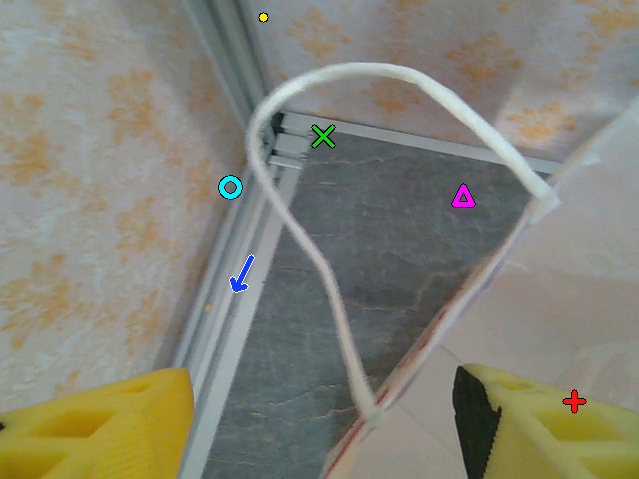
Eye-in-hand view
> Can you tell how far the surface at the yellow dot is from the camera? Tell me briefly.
Roughly 345mm.
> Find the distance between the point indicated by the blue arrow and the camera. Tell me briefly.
Looks like 390mm.
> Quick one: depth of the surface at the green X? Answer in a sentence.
It's about 429mm away.
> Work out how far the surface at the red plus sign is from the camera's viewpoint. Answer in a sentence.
The camera is 70mm from the surface at the red plus sign.
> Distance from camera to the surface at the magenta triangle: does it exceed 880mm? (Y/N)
N
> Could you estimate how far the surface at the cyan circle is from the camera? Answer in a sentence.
Its depth is about 456mm.
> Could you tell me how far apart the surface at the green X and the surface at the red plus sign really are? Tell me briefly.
About 388mm, straight-line.
